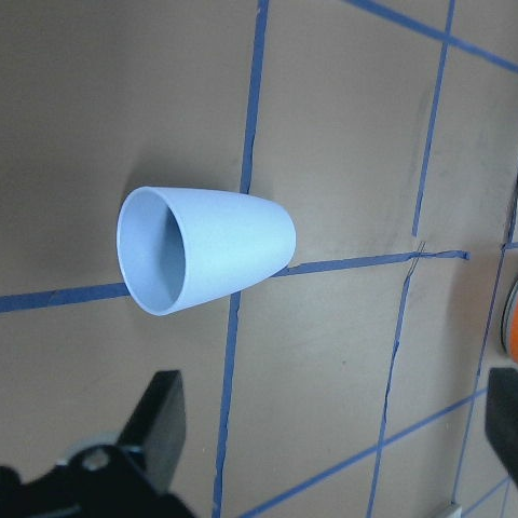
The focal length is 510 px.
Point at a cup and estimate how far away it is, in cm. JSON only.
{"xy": [206, 250], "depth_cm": 29.2}
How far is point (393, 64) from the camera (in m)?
0.478
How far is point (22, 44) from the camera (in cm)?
27.2
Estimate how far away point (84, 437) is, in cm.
34.9
